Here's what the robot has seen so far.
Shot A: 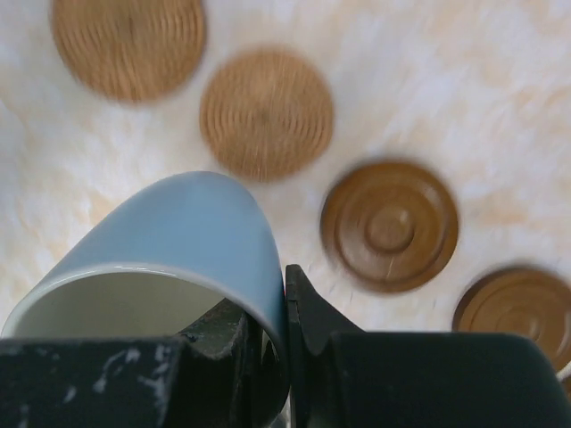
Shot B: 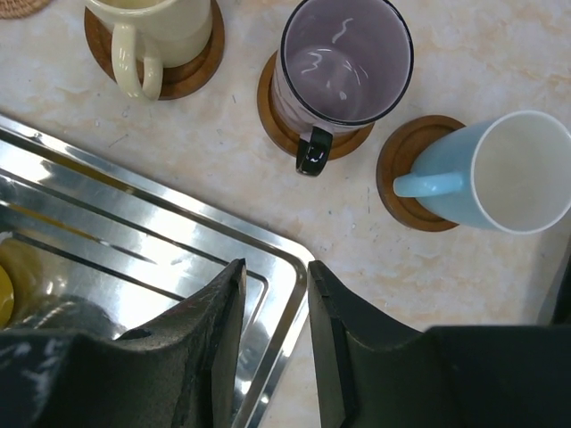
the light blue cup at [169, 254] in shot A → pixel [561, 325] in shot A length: 344 mm
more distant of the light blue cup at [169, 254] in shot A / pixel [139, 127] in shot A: pixel [139, 127] in shot A
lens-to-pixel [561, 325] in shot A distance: 295 mm
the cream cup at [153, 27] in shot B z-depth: 210 mm
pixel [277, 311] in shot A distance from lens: 96 mm
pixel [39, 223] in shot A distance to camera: 274 mm
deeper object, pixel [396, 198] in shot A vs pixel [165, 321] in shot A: pixel [396, 198] in shot A
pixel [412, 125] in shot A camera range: 270 mm
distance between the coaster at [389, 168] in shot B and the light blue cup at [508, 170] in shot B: 95 mm
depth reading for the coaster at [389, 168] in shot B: 318 mm
